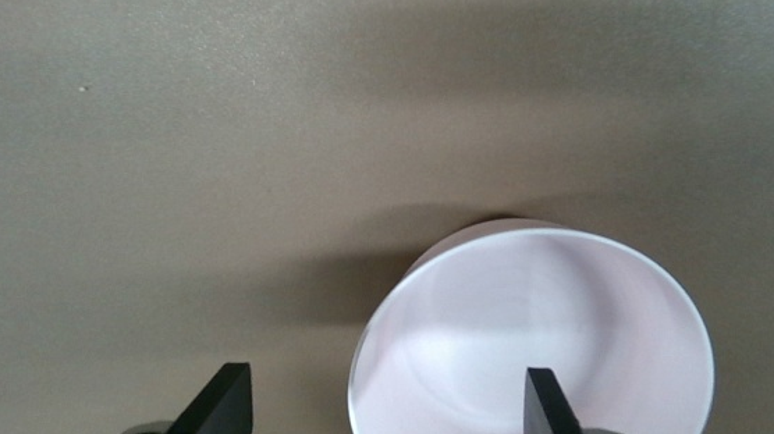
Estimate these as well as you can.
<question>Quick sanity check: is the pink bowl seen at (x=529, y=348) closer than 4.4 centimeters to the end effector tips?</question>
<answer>No</answer>
